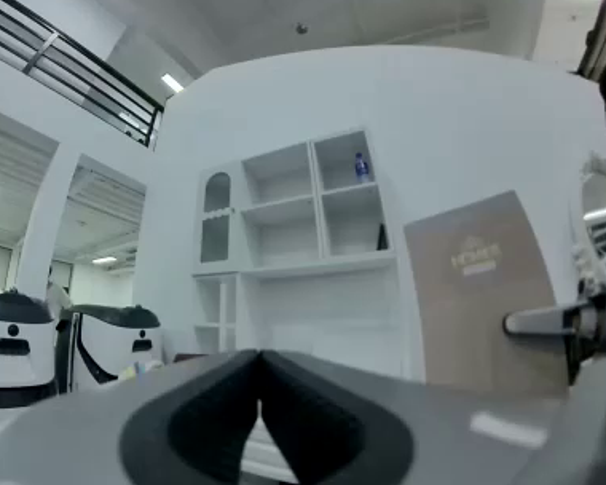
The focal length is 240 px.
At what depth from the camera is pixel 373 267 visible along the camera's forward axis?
46.58 inches

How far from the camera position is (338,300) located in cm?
125.0

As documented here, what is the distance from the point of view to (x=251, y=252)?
131.9 centimetres

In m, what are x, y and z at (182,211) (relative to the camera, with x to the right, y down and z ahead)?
(-1.015, -0.265, 1.859)

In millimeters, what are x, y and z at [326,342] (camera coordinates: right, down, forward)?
(129, 512, 1215)

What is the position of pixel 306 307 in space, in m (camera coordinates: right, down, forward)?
(0.027, 0.347, 1.288)

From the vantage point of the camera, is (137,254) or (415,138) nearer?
(415,138)

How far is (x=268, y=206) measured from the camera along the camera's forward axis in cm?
120.3

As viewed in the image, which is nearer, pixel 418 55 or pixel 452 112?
pixel 452 112

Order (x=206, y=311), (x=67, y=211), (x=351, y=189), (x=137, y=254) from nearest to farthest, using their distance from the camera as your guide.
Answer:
(x=351, y=189) < (x=206, y=311) < (x=137, y=254) < (x=67, y=211)

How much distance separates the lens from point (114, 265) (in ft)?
15.290

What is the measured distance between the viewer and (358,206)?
4.194 ft

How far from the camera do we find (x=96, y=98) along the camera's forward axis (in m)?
1.828

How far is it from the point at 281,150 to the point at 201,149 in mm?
1113

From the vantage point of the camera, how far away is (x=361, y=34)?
3701 mm

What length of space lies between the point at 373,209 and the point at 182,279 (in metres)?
1.425

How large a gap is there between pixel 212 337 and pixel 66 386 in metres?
1.112

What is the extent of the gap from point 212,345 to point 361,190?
1.154 meters

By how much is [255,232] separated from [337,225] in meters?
0.473

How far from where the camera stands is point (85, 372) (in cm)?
101.2

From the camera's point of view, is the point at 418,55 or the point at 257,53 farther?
the point at 257,53

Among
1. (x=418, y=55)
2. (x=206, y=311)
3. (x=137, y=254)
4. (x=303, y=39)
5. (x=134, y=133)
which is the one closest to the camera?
(x=206, y=311)

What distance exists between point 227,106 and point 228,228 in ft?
4.913
